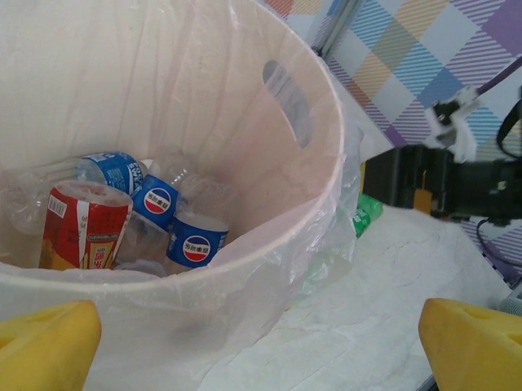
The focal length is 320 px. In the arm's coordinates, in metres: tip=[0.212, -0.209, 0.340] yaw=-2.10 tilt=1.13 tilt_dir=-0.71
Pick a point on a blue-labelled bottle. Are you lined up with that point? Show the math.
Blue-labelled bottle: pixel (196, 244)
Going straight down, the gripper lands at: (219, 349)
Error right in the image ≈ 0.009 m (measured parallel to the ground, though from here the point appears left of the landing spot)
Error up in the image ≈ 0.128 m
Image right, in the arm's axes = (cos(yaw), sin(yaw)) = (cos(-2.10), sin(-2.10)) = (-0.505, -0.863)
Image up, in the arm's axes = (-sin(yaw), cos(yaw)) = (0.863, -0.505)
Move = error right × image right + error up × image up = 0.009 × (-0.505, -0.863) + 0.128 × (0.863, -0.505) = (0.106, -0.072) m
Goal = tip + move = (0.212, -0.209) + (0.106, -0.072) = (0.318, -0.281) m
Length of the move = √(0.106² + (-0.072)²) = 0.128 m
Lined up (within 0.02 m)? 0.128 ≥ 0.02, so no
